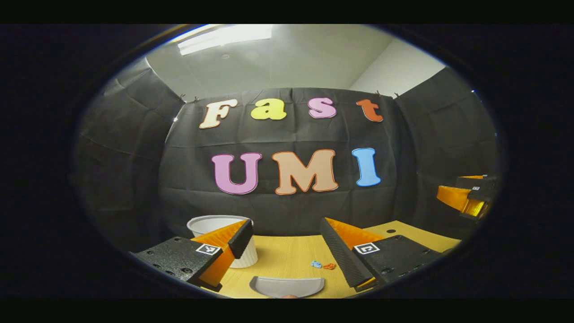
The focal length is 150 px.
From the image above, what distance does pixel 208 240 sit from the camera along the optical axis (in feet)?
0.273

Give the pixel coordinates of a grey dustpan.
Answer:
(287, 285)

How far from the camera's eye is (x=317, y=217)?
27.95 inches

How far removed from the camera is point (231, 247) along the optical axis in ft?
0.273

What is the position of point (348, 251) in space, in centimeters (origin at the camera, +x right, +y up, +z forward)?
(4.0, -6.6, 6.9)

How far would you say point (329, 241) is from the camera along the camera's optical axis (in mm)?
116

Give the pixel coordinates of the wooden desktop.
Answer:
(404, 231)

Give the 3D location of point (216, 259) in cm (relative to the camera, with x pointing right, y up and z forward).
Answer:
(-4.2, -6.6, 5.8)

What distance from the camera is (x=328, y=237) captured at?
0.119 m

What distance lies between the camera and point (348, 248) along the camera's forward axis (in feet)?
0.241

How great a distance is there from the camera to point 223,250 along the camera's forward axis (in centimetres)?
7.3

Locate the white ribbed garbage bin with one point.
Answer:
[213, 223]

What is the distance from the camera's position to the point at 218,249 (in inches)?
2.59
